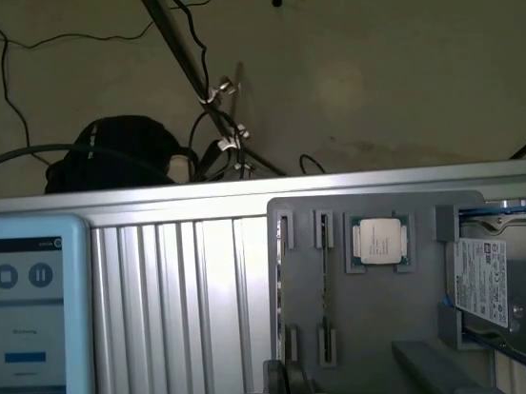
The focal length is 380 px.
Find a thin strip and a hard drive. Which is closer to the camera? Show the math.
Thin strip: pixel (324, 285), depth ≈ 36.0 cm
Hard drive: pixel (489, 279), depth ≈ 28.0 cm
Compare the depths: 28.0 < 36.0
Closer to the camera: hard drive
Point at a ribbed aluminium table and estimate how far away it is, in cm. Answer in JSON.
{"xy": [188, 305], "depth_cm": 37.8}
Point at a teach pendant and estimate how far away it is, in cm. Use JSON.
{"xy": [6, 324], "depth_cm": 35.6}
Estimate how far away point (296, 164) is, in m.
1.215
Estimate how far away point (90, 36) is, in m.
1.263
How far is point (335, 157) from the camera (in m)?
1.211
